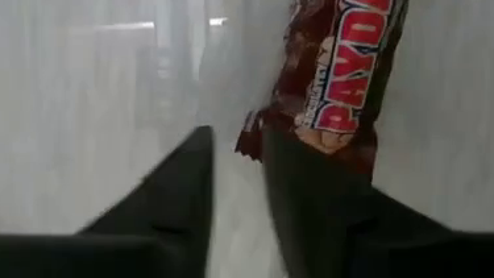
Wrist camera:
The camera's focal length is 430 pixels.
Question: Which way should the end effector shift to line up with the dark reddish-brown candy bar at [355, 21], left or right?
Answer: For the dark reddish-brown candy bar at [355, 21], it's right.

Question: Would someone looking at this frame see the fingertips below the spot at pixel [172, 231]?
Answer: No.

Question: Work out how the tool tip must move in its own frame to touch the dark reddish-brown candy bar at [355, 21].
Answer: The fingertips will meet the dark reddish-brown candy bar at [355, 21] after a gripper-frame move of 30 mm right, 31 mm up and 15 mm forward.

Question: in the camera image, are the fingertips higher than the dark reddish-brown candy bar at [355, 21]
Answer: No.

